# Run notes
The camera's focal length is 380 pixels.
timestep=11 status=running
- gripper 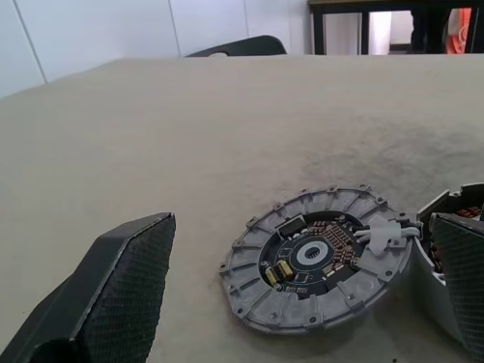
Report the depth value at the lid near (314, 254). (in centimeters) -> The camera is 16.3 centimetres from the lid near (314, 254).
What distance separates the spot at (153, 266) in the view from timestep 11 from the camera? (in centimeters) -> About 8.9 centimetres from the camera.
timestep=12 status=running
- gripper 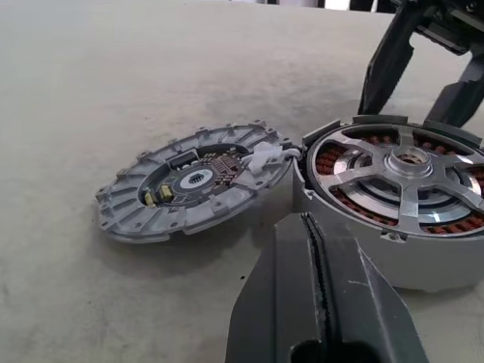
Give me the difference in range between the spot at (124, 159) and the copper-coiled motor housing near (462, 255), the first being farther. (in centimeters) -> It's 8.8 centimetres deeper.
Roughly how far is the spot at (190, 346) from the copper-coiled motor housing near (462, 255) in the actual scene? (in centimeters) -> Just about 8.6 centimetres.
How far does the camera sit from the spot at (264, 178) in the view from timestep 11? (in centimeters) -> I'd estimate 27.5 centimetres.
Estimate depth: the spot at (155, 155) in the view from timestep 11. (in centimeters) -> It's 34.6 centimetres away.
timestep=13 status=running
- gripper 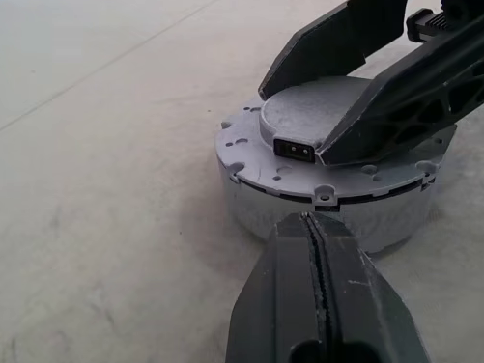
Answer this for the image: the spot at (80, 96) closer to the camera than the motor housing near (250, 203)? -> No
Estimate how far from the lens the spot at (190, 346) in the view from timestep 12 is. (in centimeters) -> The depth is 10.9 centimetres.
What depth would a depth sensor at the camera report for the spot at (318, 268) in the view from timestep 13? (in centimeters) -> Maybe 7.0 centimetres.
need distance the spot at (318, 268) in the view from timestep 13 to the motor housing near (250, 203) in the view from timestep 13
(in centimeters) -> The distance is about 5.7 centimetres.
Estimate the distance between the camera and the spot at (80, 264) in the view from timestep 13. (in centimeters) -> Estimated at 13.6 centimetres.
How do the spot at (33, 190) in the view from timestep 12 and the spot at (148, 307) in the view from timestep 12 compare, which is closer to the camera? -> The spot at (148, 307) in the view from timestep 12 is closest.
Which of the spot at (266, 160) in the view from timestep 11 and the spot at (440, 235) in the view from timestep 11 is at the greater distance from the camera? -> The farther one is the spot at (266, 160) in the view from timestep 11.
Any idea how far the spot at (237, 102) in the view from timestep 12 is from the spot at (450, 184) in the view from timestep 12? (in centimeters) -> Somewhere around 15.6 centimetres.
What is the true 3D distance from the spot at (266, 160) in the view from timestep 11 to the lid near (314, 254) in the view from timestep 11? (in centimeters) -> Best guess: 14.6 centimetres.
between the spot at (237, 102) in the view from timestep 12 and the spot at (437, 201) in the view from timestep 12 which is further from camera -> I'd go with the spot at (237, 102) in the view from timestep 12.
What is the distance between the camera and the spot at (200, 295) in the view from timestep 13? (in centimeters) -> The depth is 11.9 centimetres.
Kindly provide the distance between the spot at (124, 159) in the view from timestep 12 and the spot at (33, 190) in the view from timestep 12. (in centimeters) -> About 4.3 centimetres, straight-line.
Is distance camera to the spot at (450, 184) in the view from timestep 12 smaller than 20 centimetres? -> Yes
